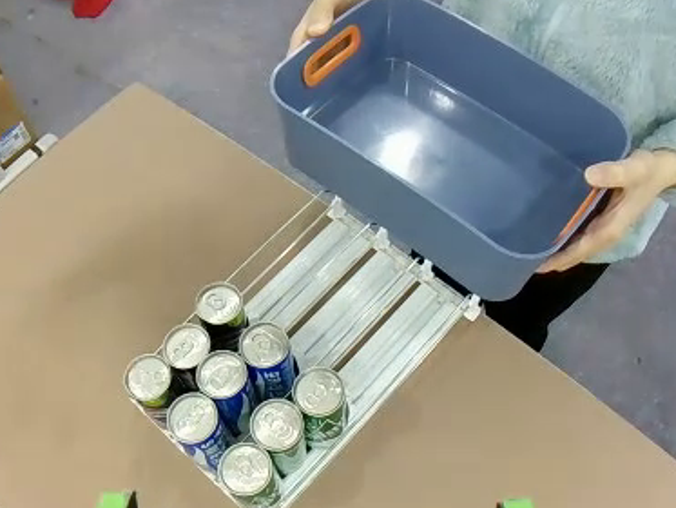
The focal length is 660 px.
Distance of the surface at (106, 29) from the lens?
243.3 cm
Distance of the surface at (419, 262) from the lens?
85.2 cm
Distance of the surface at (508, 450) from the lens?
72.6 cm
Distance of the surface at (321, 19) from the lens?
63.4 cm
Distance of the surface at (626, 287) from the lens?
186.8 cm
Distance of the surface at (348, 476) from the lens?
71.5 cm
